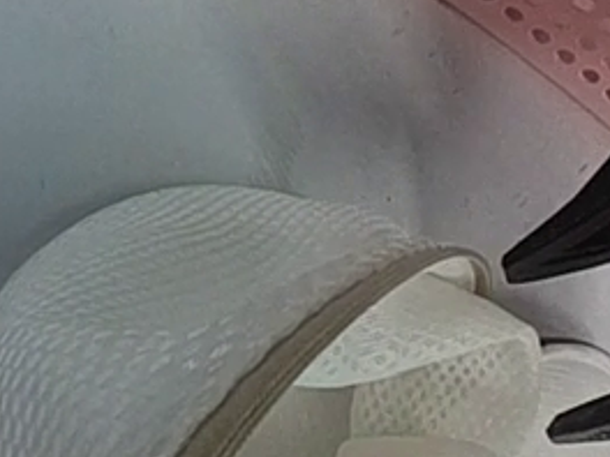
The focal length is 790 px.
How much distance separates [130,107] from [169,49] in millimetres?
28

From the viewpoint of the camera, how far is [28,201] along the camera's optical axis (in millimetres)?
251

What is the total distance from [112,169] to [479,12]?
0.571 feet

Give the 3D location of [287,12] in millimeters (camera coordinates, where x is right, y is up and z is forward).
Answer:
(-5, 85, 306)

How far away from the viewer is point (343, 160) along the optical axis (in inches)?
11.77

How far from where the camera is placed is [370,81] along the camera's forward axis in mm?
313

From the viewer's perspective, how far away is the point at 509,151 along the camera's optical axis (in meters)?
0.33

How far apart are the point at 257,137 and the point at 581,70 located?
0.15m

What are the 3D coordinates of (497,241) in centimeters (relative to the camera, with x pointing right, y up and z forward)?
(7.9, -0.5, 31.8)

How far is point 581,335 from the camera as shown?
32.4 cm

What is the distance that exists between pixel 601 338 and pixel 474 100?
0.12 metres

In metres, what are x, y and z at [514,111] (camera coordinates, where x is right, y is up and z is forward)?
(0.093, 0.050, 0.338)

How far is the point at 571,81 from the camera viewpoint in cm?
34.1

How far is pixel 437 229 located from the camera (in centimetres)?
30.8

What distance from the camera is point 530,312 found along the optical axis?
31.6 centimetres

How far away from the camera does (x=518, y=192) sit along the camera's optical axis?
32.8 cm

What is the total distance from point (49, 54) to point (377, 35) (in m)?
0.13

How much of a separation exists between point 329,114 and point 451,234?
6.7 centimetres
